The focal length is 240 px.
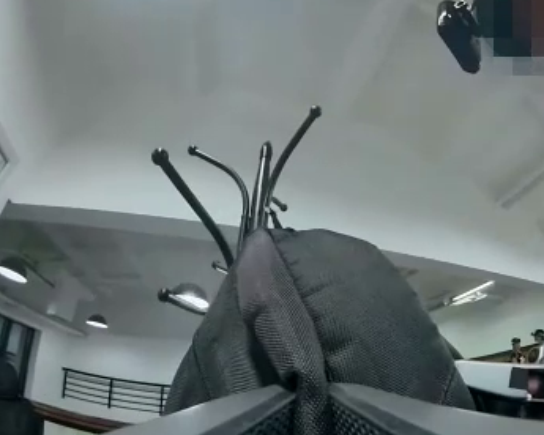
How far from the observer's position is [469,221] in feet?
6.847

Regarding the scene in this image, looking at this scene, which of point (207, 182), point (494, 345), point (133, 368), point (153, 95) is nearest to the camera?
point (207, 182)

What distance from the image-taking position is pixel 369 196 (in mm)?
1919

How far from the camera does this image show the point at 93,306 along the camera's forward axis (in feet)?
14.274

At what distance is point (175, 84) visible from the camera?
80.77 inches

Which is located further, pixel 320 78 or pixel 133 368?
pixel 133 368

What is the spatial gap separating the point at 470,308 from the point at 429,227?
161.13 inches

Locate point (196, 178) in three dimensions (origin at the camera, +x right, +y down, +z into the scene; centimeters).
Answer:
(-52.5, -27.4, 168.0)

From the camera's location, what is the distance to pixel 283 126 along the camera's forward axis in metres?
2.174

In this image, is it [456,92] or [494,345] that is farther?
[494,345]

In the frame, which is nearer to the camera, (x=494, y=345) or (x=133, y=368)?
(x=494, y=345)

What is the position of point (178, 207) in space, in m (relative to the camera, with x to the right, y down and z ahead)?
(-0.584, -0.074, 1.503)

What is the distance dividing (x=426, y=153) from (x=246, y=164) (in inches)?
80.98

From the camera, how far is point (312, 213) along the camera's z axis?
1672 millimetres

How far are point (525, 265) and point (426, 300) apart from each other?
2.662 m

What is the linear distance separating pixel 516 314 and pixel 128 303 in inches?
312.61

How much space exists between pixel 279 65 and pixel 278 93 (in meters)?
0.262

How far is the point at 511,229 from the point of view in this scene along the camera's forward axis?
2.257m

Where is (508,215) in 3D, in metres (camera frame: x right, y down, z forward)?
(3.257, -0.200, 2.384)

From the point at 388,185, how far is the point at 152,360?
19.571 feet

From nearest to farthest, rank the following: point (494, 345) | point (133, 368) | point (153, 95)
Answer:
point (153, 95) < point (494, 345) < point (133, 368)

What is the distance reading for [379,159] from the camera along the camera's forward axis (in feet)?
7.337

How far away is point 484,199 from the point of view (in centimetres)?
239.2
